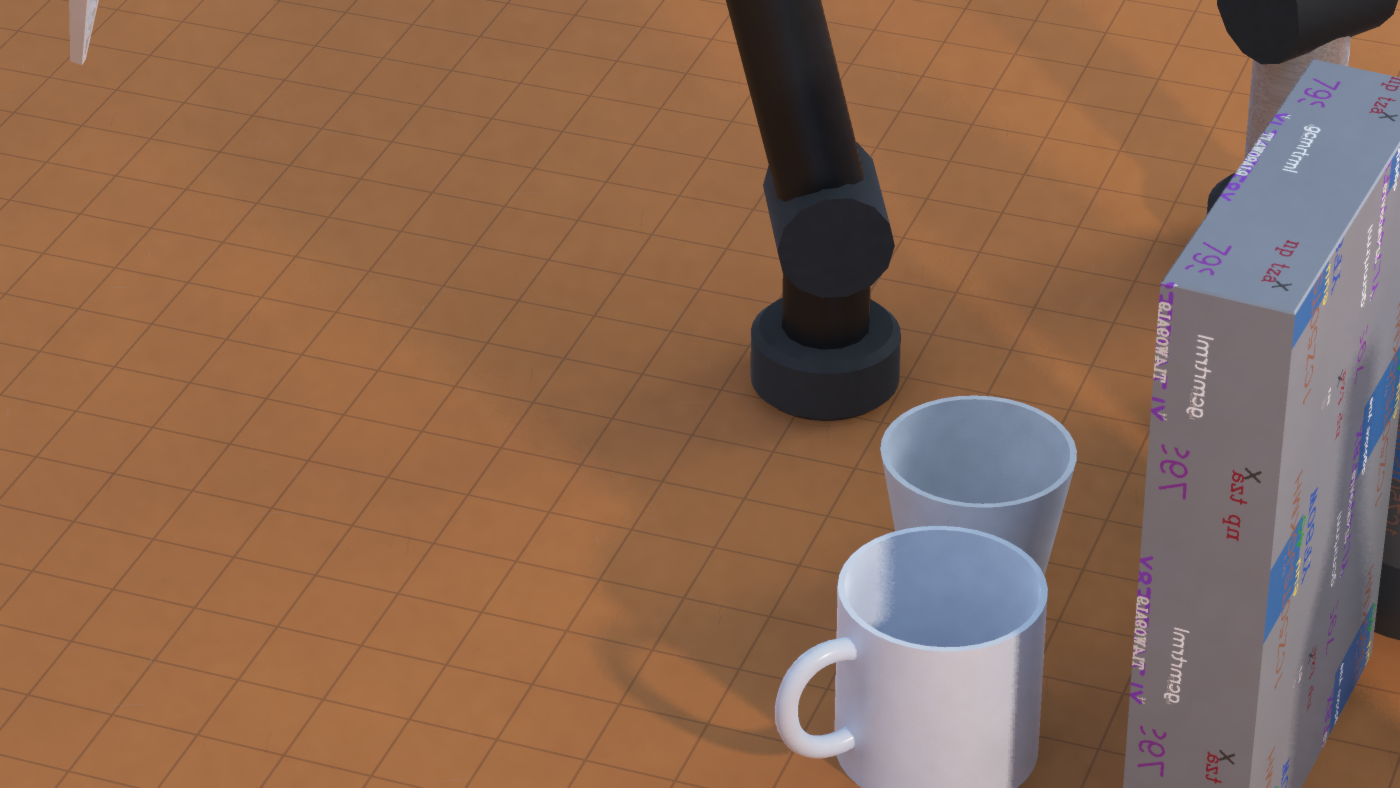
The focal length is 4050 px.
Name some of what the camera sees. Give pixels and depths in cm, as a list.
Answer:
- cup [980, 469]: 191.2 cm

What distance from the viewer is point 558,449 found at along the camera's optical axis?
6.569 feet

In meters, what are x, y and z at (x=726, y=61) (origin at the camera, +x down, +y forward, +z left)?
(-0.191, 2.325, -0.015)

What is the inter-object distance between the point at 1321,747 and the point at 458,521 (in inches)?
16.95

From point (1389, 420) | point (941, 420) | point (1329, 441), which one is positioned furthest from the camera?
point (941, 420)

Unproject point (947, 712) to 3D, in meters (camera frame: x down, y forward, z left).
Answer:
(0.137, 1.742, -0.106)

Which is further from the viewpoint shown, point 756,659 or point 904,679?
point 756,659

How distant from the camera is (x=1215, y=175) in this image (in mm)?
2219

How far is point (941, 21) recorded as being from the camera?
93.05 inches

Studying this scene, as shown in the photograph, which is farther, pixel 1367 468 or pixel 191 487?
pixel 191 487

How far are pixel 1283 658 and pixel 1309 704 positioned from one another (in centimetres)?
8.1

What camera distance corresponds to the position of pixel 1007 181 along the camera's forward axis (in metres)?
2.21

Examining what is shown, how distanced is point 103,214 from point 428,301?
20.0 cm

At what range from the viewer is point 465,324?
209.6cm

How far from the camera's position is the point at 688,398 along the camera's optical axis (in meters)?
2.04

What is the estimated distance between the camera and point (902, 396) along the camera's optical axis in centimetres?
204.0

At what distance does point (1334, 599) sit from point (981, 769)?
169mm

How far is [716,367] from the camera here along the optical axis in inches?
81.20
